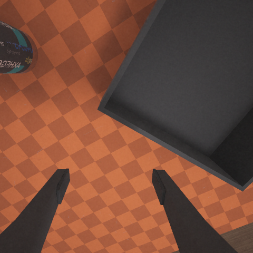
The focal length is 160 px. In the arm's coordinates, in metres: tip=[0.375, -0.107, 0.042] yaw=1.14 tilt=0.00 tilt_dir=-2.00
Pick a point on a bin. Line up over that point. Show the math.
Bin: at (205, 84)
Spot straight below the gripper: (111, 124)
Gap right in the picture ≈ 0.132 m
Gap up in the picture ≈ 0.062 m
Picture right, in the arm's axes = (cos(yaw), sin(yaw)) = (cos(1.14), sin(1.14)) = (0.418, 0.909)
Picture up, in the arm's axes = (-sin(yaw), cos(yaw)) = (-0.909, 0.418)
Move = gap right · picture right + gap up · picture up = 0.132 · (0.418, 0.909) + 0.062 · (-0.909, 0.418) = (-0.001, 0.146) m
Goal = tip + move = (0.375, -0.107) + (-0.001, 0.146) = (0.374, 0.039) m
Length of the move = √((-0.001)² + 0.146²) = 0.146 m
Lined up to begin with (within 0.02 m)? 0.146 ≥ 0.02, so no
